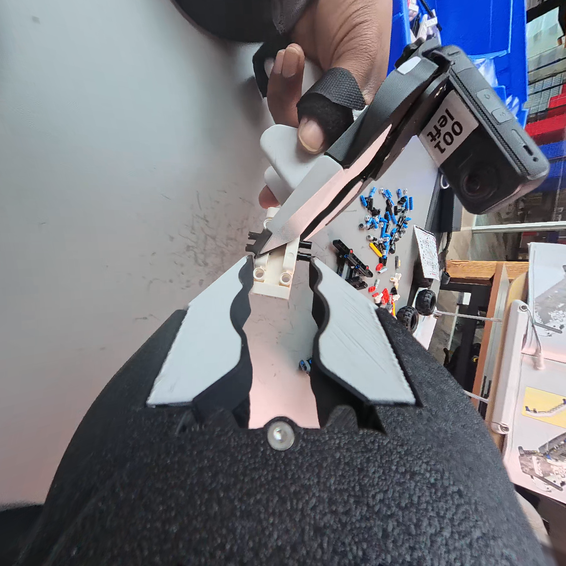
- Determine the distance from the spot at pixel (0, 295) to the spot at pixel (71, 188). (in millimeters)
- About 69 millimeters.
- Give me the depth of the spot at pixel (402, 2). (in millimeters)
- About 260 millimeters.
- Distance of the spot at pixel (487, 169) from the lens in millimeters?
- About 152 millimeters.
- Estimate the camera's range to the spot at pixel (71, 188). (in millimeters)
- About 140 millimeters.
- Camera distance of the spot at pixel (543, 197) in millimeters?
- About 3673 millimeters.
- camera to the spot at pixel (259, 258) distance pls
(in millimeters)
- About 144 millimeters.
- What is the depth value of the spot at pixel (0, 295) in millimeters?
- About 126 millimeters.
